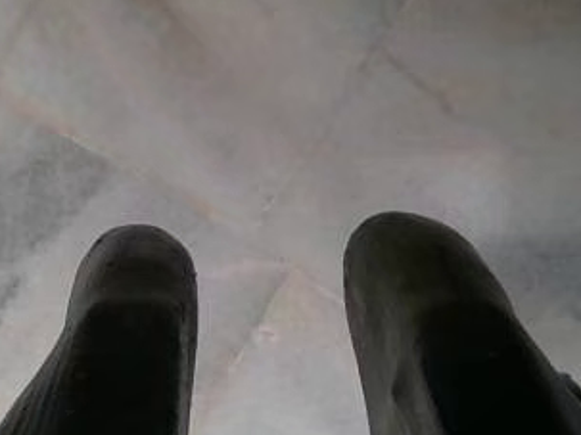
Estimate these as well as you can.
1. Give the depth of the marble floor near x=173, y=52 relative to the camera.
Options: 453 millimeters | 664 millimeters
664 millimeters
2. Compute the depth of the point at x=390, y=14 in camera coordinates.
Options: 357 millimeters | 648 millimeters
648 millimeters
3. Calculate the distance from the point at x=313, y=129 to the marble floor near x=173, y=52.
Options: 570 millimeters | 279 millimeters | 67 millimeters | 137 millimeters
137 millimeters
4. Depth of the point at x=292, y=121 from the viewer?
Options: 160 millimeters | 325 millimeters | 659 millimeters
659 millimeters
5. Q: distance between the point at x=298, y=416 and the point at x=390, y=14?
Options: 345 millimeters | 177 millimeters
345 millimeters
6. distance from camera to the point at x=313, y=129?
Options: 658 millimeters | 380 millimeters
658 millimeters
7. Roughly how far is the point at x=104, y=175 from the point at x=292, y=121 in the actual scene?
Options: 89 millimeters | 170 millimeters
170 millimeters
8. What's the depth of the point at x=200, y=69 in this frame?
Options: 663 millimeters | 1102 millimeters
663 millimeters
